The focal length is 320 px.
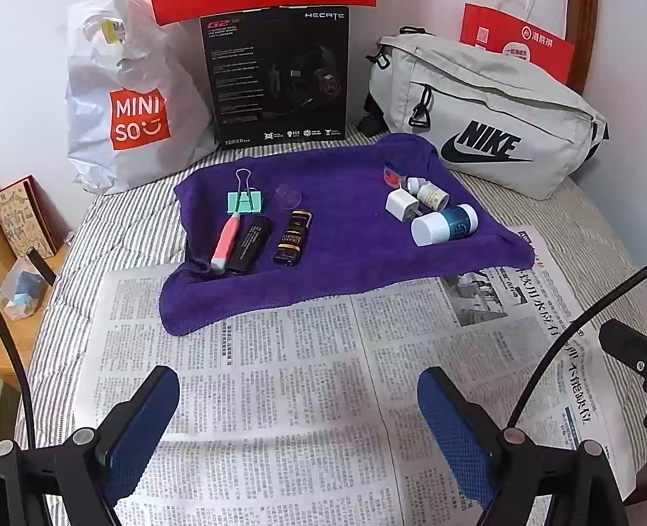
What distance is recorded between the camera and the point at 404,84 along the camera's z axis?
40.3 cm

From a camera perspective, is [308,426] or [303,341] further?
[303,341]

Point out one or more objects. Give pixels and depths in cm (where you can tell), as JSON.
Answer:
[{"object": "charger", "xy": [402, 204], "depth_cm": 35.0}, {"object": "clip", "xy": [244, 203], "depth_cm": 37.0}, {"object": "purple towel", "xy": [340, 254]}]

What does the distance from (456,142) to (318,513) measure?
0.472 metres

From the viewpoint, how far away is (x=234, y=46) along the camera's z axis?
0.363 meters

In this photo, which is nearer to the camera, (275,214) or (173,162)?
(275,214)

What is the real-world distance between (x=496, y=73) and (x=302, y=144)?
0.342 m

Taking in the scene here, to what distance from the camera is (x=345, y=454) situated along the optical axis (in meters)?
0.198

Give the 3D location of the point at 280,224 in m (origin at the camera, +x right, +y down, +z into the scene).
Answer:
(-0.048, -0.044, 0.359)

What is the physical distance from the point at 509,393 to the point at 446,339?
8.0 centimetres

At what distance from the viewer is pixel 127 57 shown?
0.842 ft

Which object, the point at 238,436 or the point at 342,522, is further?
the point at 238,436

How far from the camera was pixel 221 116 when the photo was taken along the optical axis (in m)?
0.445

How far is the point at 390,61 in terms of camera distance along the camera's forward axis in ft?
1.416

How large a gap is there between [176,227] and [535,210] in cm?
51.7

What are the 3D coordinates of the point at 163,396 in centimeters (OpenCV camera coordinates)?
(-5.2, 4.4, 8.8)

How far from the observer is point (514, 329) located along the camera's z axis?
272 mm

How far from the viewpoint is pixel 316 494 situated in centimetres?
17.6
